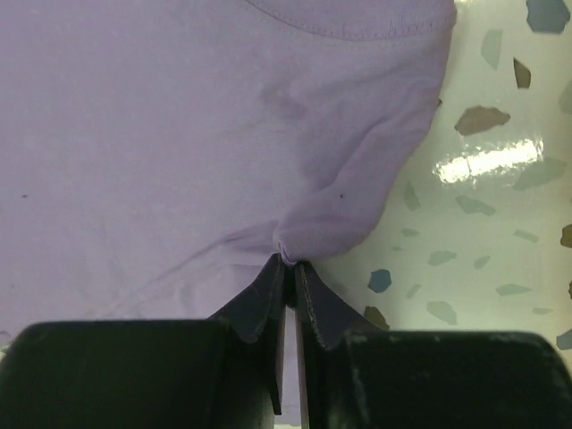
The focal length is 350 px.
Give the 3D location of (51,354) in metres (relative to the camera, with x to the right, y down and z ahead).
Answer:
(-0.022, 0.012, 0.032)

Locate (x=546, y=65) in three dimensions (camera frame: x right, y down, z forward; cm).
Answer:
(10.0, -6.1, 13.7)

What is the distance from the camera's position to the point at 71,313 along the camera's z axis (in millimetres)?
278

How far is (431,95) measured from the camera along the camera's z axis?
149 millimetres

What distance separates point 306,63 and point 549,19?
9.5cm

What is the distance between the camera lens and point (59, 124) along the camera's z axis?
0.686 ft

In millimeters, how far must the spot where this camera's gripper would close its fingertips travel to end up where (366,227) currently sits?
52

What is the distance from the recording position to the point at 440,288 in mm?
186

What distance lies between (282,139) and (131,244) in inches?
5.07

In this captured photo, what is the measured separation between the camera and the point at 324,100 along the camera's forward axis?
0.540 feet

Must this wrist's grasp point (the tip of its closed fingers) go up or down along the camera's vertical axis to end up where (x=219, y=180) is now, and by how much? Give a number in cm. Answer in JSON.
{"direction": "up", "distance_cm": 4.0}

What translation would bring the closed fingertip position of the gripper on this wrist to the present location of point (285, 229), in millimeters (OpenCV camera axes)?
(-3, -13, 35)

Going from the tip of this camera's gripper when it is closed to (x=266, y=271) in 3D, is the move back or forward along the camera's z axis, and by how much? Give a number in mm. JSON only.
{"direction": "back", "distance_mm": 29}

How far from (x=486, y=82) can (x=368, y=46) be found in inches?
2.02

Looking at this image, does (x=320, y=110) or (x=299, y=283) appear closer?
(x=299, y=283)

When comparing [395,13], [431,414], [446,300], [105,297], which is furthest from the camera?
[105,297]

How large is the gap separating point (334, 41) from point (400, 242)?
102mm

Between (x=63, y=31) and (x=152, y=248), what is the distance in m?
0.131

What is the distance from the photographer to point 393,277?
0.191 meters

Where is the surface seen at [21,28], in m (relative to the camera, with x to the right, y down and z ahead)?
(-0.149, -0.105, 0.190)

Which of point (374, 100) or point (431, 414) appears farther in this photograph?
point (374, 100)

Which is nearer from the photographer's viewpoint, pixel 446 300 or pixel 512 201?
pixel 512 201

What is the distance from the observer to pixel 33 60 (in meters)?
0.196

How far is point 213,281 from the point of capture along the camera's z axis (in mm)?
226

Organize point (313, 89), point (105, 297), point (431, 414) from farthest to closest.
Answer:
point (105, 297)
point (313, 89)
point (431, 414)

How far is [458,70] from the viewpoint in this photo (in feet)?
0.477
